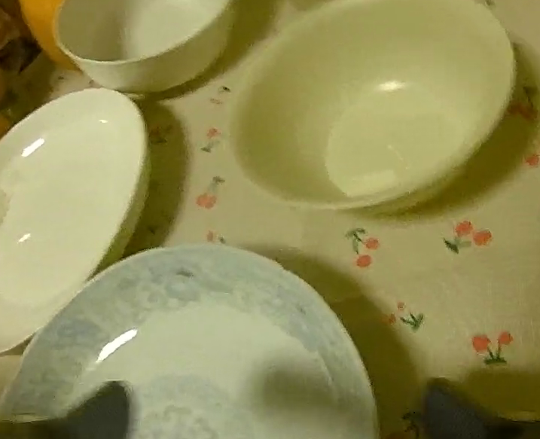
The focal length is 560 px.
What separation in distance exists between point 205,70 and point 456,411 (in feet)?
0.89

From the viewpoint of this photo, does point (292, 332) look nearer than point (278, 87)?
Yes

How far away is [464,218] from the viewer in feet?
0.67

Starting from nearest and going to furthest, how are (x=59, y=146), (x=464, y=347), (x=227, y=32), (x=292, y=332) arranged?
(x=464, y=347), (x=292, y=332), (x=227, y=32), (x=59, y=146)

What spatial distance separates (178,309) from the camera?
0.766 feet

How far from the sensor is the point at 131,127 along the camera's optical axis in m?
0.30

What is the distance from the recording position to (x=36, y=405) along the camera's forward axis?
23.2 cm

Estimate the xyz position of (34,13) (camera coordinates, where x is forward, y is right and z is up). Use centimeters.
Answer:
(35.8, -16.7, 14.8)

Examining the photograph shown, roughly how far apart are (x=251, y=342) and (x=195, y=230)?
7.7 centimetres

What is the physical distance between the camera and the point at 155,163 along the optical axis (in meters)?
0.31

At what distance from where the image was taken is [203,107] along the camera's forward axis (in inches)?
12.49

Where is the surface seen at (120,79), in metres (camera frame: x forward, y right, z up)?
(0.302, -0.083, 0.079)

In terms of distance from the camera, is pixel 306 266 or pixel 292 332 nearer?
pixel 292 332

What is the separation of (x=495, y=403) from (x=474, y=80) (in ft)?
0.40

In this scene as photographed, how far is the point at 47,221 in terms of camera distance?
0.32 metres

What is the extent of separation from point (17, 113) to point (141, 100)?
110 mm

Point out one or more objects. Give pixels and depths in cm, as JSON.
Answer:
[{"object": "white bowl", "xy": [148, 13], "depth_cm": 35.2}, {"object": "blue-patterned plate", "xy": [216, 397], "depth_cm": 20.6}]

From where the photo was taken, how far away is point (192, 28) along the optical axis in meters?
0.35
